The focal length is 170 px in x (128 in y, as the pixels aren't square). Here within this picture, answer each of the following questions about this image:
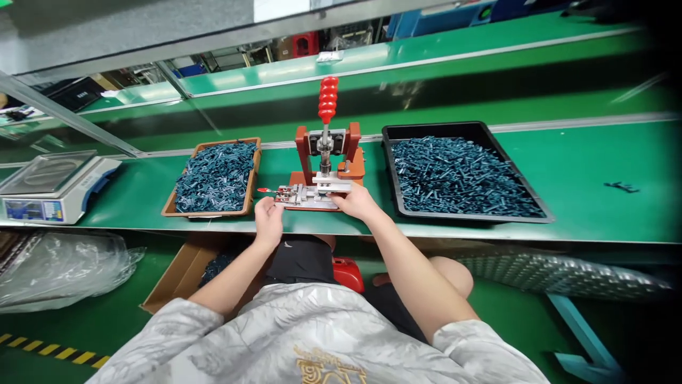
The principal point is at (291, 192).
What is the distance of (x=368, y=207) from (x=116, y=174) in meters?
0.970

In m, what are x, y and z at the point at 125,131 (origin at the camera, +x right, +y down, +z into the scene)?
(-1.793, -0.876, 1.799)

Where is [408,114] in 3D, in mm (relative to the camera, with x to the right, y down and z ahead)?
(946, -823, 1335)

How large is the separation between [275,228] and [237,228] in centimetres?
16.4

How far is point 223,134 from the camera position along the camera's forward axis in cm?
137.8

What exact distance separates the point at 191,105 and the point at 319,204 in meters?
1.269

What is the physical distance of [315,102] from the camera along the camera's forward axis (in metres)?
1.520

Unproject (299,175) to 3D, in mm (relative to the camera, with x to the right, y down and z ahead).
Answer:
(25, -66, 494)

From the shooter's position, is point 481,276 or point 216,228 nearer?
point 216,228

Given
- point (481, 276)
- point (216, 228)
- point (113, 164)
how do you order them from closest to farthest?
1. point (216, 228)
2. point (113, 164)
3. point (481, 276)

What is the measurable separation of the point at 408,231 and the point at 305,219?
25.2 cm

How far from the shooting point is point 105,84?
2.866 meters

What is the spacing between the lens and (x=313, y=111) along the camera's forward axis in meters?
1.594

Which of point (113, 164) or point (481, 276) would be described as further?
point (481, 276)

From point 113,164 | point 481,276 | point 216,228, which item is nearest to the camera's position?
point 216,228

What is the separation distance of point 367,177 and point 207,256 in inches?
40.19

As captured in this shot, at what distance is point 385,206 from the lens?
42.6cm

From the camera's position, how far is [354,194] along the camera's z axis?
0.364 metres

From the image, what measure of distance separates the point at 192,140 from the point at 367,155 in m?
1.655

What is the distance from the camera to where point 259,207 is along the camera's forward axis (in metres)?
0.399

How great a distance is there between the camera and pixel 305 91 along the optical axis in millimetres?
1386

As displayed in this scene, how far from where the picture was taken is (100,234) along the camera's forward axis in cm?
125.0
